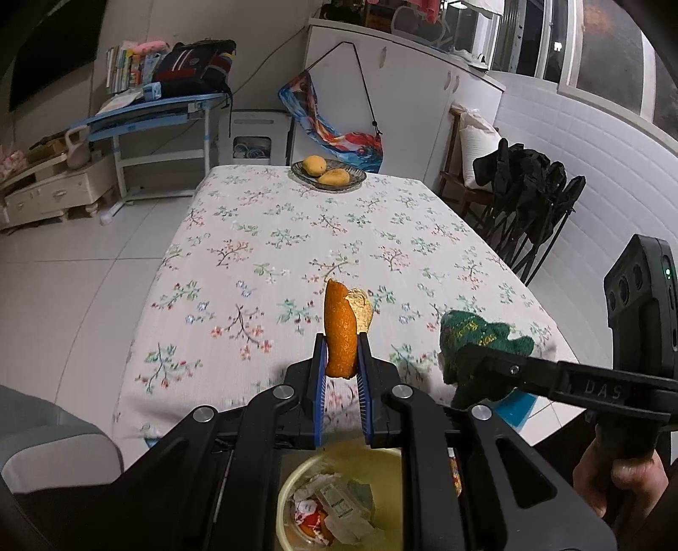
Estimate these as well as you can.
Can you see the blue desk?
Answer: yep
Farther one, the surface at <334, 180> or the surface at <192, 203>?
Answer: surface at <334, 180>
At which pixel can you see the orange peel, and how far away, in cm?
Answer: <339, 331>, 10.9 cm
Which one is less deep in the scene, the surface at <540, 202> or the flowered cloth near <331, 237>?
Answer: flowered cloth near <331, 237>
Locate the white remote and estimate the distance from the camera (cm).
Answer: no white remote in this image
